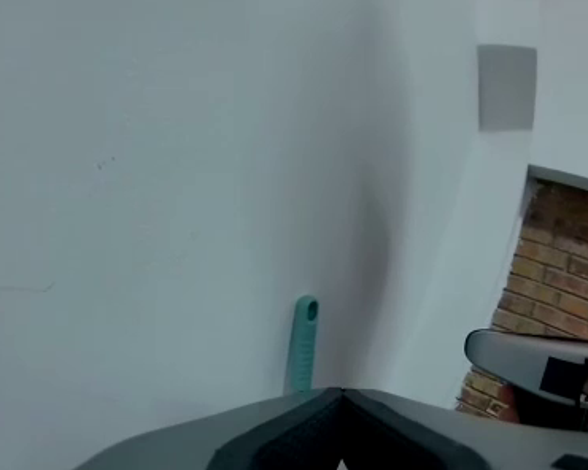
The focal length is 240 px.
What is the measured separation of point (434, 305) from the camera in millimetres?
535

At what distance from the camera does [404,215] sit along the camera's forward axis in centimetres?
34.5

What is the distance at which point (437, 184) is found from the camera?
0.410 meters

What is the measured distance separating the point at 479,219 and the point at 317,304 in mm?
518

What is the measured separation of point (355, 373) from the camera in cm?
37.2

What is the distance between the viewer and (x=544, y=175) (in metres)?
0.451

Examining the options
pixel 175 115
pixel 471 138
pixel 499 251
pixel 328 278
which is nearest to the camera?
pixel 175 115

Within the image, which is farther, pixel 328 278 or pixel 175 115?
pixel 328 278

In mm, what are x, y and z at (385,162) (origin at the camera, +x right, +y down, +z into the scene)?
(109, -91, 278)

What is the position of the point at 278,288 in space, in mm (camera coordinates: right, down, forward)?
(-14, 48, 214)

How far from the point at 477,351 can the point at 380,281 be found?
0.785ft

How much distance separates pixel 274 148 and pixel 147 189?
0.301ft

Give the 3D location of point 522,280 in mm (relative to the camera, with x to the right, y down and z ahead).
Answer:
(672, 113, 510)

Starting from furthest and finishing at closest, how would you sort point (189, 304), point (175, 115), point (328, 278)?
1. point (328, 278)
2. point (189, 304)
3. point (175, 115)

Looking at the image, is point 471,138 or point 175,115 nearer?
point 175,115

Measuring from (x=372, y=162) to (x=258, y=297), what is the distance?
190 millimetres

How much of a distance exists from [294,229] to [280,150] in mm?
67

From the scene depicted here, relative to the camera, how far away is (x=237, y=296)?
0.616 ft

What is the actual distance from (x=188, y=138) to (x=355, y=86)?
0.541 feet

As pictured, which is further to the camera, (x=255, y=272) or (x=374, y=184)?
(x=374, y=184)

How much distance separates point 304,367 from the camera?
0.751 ft

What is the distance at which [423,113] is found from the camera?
0.311 meters

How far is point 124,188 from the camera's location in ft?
0.410
